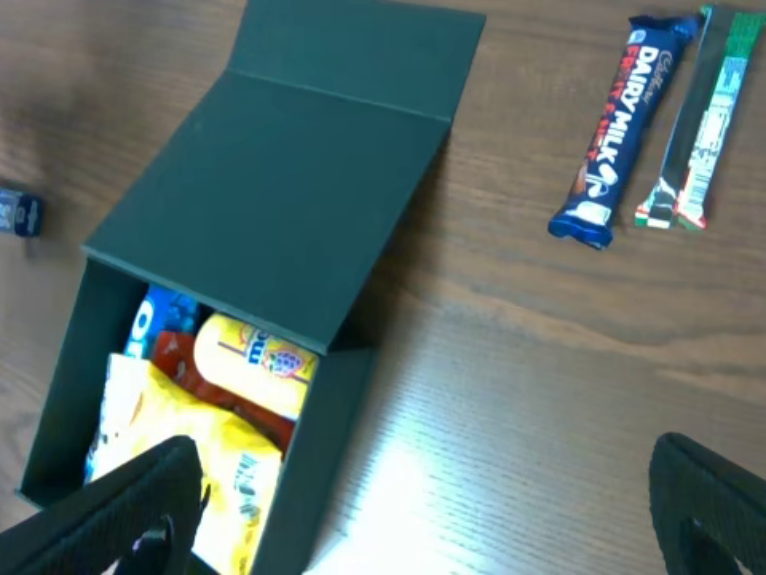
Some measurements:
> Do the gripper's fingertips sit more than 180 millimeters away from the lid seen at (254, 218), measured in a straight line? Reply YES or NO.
YES
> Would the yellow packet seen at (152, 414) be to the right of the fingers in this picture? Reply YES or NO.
NO
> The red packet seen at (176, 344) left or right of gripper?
left
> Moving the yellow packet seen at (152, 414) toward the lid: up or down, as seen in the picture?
up
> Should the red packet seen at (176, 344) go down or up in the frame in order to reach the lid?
up
